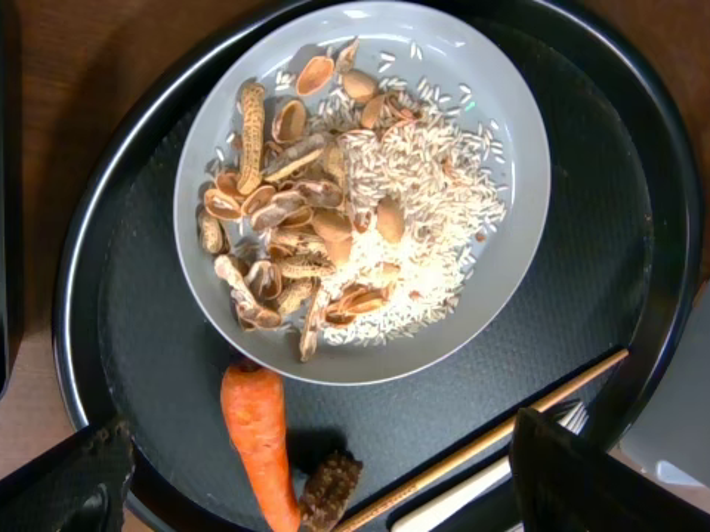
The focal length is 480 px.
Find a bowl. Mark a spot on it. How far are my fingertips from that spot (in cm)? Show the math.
Where the fingertips would meet: at (320, 436), depth: about 9.5 cm
Bowl: at (463, 64), depth: about 22.2 cm
Forward = object depth - fingertip depth = 22.2 - 9.5 = 12.7 cm
Right of the fingertips: about 6.5 cm
Down from the fingertips: about -12.8 cm
Straight-line distance = sqrt(forward^2 + right^2 + down^2) = sqrt(12.7^2 + 6.5^2 + (-12.8)^2) = 19.2 cm
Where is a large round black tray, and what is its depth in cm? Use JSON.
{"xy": [601, 300], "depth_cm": 30.3}
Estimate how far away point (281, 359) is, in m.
0.249
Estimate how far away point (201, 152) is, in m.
0.208
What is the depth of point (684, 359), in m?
0.333
